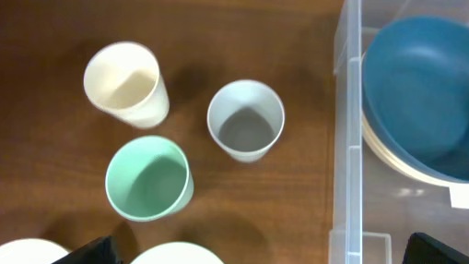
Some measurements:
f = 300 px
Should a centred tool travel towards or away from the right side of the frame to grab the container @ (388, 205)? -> towards
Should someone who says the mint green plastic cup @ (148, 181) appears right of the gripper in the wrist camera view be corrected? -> yes
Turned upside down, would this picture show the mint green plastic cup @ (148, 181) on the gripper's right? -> yes
